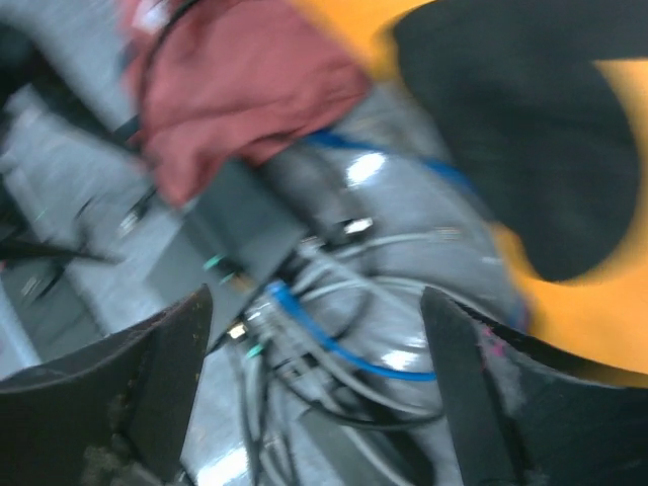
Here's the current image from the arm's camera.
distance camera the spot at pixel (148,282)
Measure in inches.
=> 15.1 inches
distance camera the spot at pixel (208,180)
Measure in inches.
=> 14.3 inches
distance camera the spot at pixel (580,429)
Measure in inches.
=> 2.4 inches
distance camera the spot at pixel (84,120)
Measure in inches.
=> 9.2 inches
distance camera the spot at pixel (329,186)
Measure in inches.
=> 13.7 inches
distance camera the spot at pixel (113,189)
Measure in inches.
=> 17.0 inches
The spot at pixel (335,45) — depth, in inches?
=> 12.1 inches
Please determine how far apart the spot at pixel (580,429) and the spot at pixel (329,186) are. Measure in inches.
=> 11.8 inches
